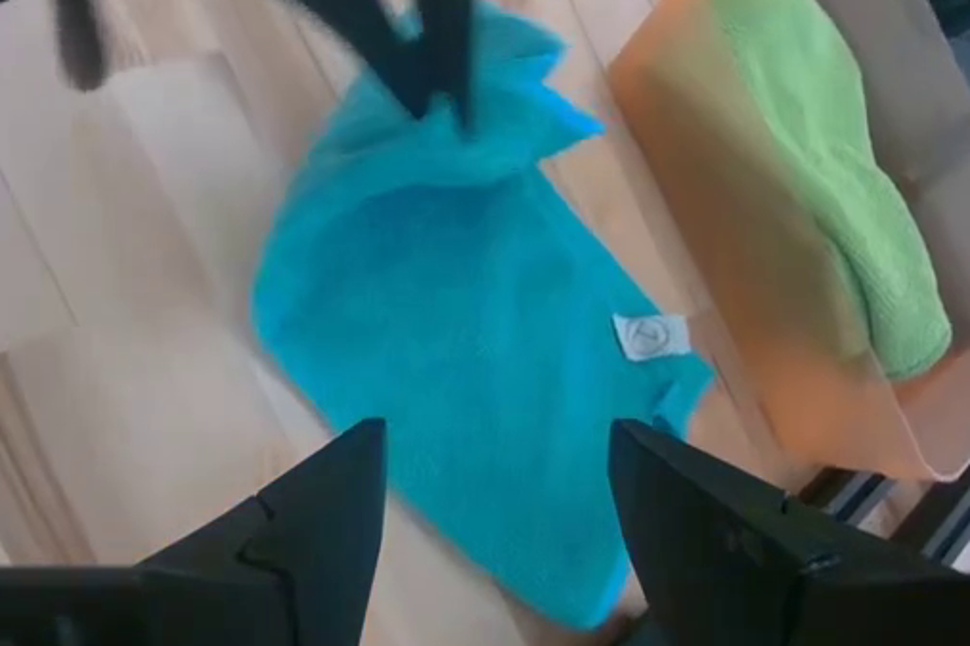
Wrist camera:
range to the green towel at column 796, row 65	308 millimetres
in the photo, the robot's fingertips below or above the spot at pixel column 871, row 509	above
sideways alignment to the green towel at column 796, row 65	right by 167 millimetres
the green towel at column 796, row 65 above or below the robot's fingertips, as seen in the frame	above
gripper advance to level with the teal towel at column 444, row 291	143 millimetres
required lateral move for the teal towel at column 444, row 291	left
